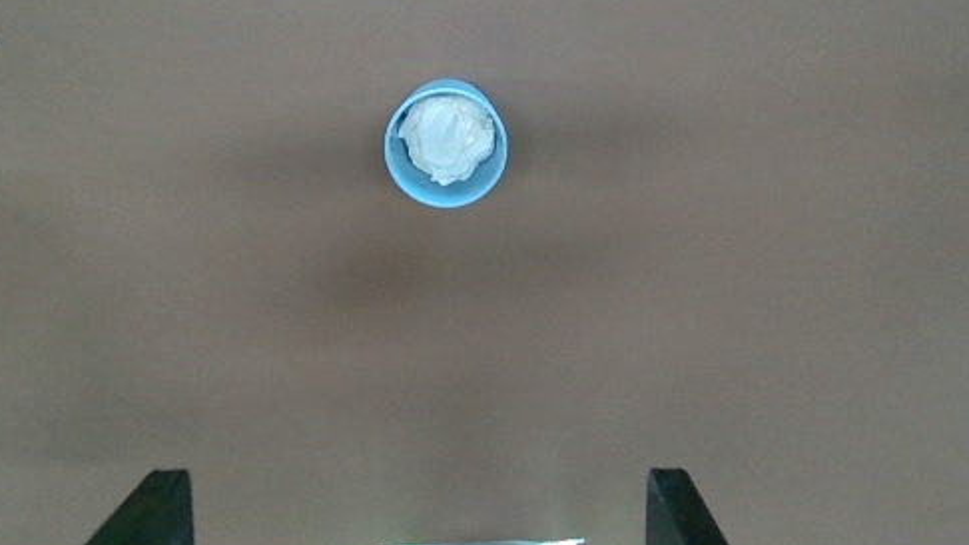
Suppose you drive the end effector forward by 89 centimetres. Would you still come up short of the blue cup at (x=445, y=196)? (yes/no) no
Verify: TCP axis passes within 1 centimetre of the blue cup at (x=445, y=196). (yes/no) no
